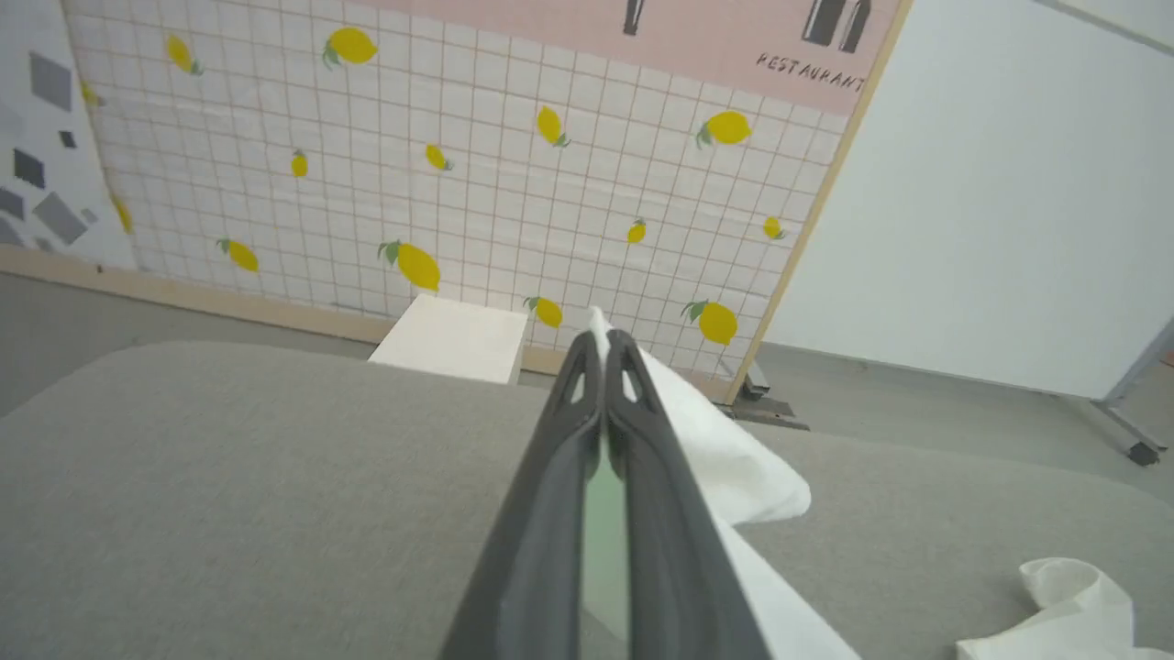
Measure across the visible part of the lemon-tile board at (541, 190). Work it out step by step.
True size ≈ 125.1 cm
Edges: (115, 190), (816, 190)
Size in the image = 816 - 115 = 701 px
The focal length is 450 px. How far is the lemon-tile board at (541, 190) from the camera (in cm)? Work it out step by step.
Depth = focal length × true size / size in the image = 450 × 125.1 / 701 = 80.3 cm
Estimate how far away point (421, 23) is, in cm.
64.7
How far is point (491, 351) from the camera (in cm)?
77.2
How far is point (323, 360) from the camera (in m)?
0.378
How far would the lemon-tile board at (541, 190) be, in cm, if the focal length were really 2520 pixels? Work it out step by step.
Depth = focal length × true size / size in the image = 2520 × 125.1 / 701 = 449.7 cm
